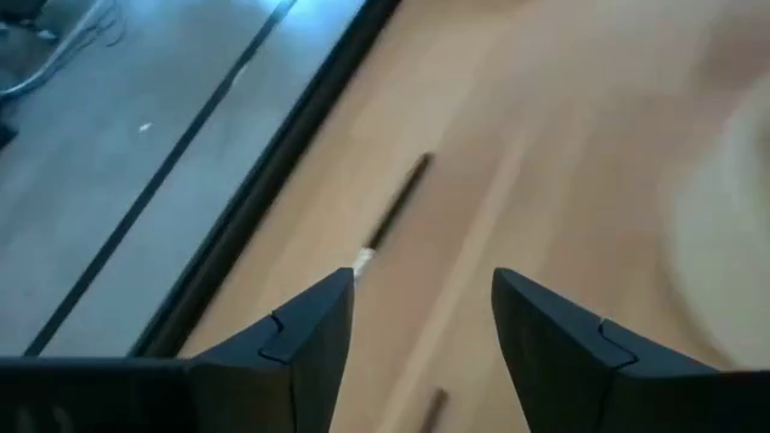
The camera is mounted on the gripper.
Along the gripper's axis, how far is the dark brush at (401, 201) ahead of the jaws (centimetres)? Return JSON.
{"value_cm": 16.1}

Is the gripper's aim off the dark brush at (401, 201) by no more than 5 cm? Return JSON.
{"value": true}

